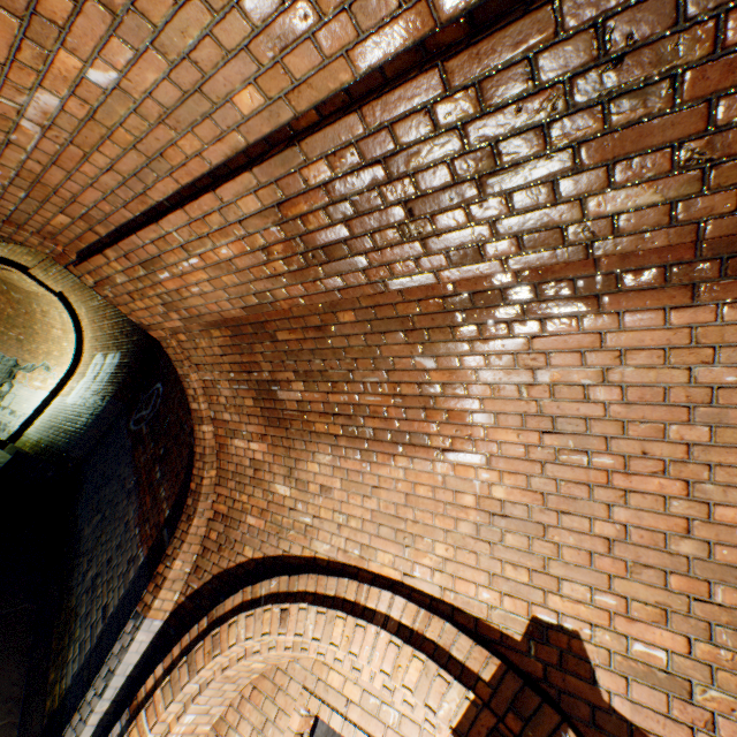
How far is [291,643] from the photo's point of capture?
8.94ft

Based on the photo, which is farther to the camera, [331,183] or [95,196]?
[95,196]

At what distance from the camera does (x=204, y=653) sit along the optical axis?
2.92 metres

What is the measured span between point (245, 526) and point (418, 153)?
12.0 feet

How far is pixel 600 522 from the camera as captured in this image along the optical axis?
194 cm

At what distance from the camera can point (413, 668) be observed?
7.15 feet

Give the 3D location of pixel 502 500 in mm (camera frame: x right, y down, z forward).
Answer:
(818, 804, 2248)

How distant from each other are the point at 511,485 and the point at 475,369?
74cm

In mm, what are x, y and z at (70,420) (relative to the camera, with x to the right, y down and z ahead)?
(-7296, 1284, 9031)

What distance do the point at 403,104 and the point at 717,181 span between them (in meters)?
0.97

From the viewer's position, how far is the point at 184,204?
2.02 meters

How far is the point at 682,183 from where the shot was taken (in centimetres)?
112

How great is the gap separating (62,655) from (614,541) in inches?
228

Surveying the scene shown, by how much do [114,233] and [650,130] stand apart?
10.3 feet

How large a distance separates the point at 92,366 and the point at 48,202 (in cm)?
994

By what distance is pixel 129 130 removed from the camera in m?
1.75

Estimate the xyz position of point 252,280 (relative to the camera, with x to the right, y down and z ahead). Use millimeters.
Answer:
(-738, -562, 2350)

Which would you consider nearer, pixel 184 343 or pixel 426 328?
pixel 426 328

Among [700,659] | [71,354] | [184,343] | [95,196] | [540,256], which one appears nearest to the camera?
[540,256]

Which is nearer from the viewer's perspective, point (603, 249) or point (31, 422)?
point (603, 249)

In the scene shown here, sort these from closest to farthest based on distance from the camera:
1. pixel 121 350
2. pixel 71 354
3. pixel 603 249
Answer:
pixel 603 249, pixel 121 350, pixel 71 354

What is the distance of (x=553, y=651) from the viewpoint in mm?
2025

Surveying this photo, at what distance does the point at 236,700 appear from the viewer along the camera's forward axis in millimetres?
3072
